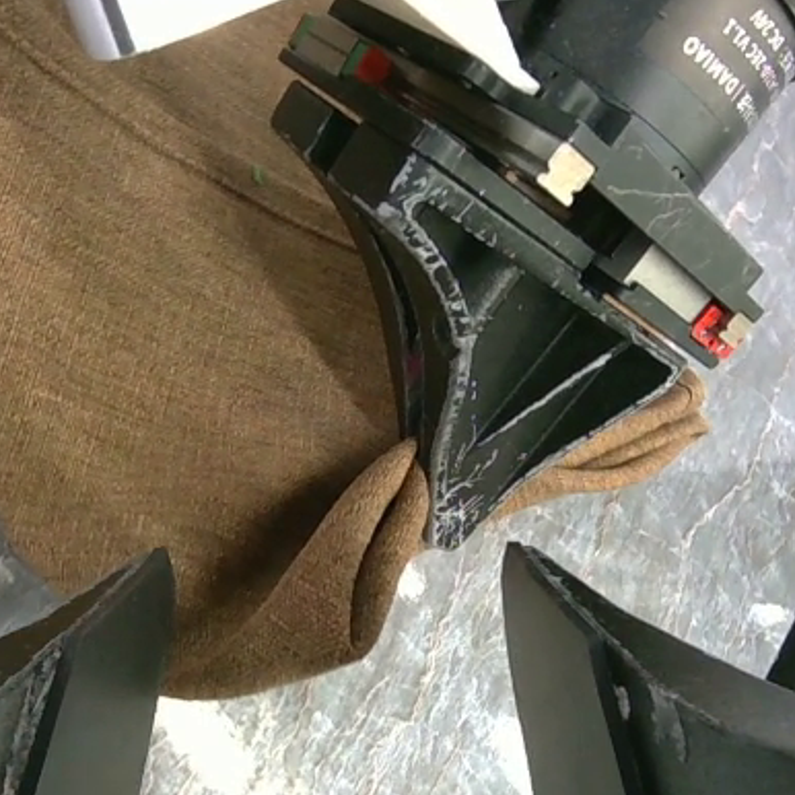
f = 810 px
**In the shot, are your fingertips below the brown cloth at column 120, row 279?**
Yes

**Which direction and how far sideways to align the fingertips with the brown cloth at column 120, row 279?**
Left: 0.053 m

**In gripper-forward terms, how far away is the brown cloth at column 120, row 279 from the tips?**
About 0.079 m

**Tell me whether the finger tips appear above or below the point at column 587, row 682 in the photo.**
Above

